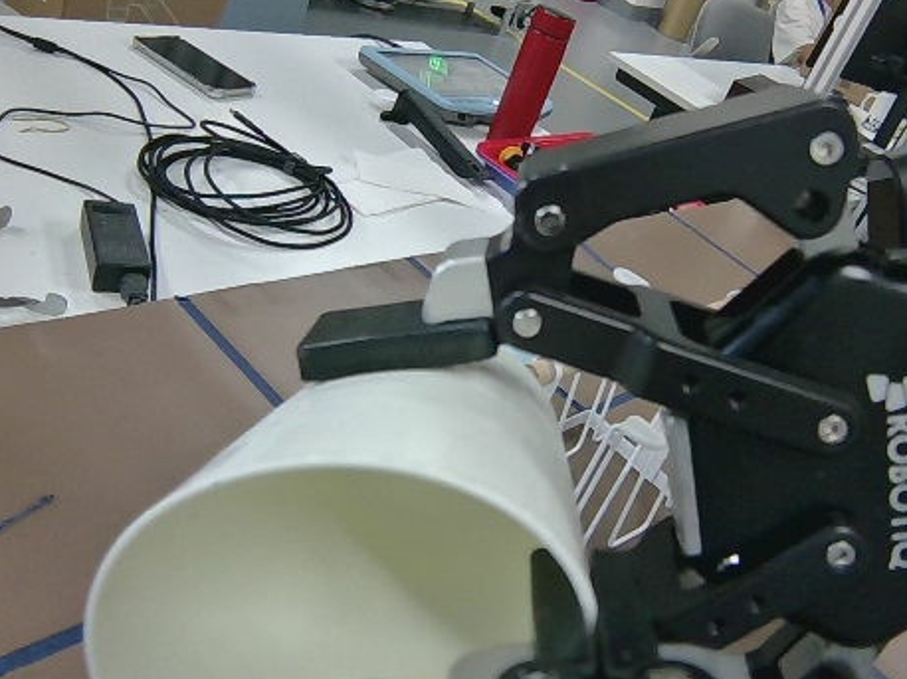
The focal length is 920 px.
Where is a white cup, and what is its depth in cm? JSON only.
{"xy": [351, 549], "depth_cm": 19.9}
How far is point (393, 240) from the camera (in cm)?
104.9
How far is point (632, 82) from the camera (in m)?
2.127
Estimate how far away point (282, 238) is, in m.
0.965
